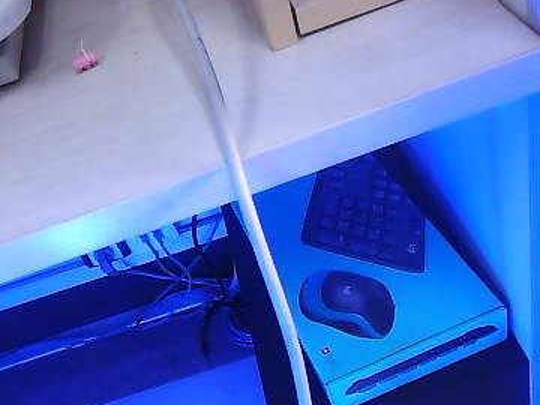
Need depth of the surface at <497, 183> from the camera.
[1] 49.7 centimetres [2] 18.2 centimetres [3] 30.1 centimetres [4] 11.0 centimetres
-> 1
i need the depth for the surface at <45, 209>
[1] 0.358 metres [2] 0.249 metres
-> 1
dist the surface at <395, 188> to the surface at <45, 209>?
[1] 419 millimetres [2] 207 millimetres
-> 1
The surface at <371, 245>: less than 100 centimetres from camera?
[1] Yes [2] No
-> 1
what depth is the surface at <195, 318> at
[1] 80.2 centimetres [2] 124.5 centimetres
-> 2
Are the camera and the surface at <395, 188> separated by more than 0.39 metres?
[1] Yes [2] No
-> 1
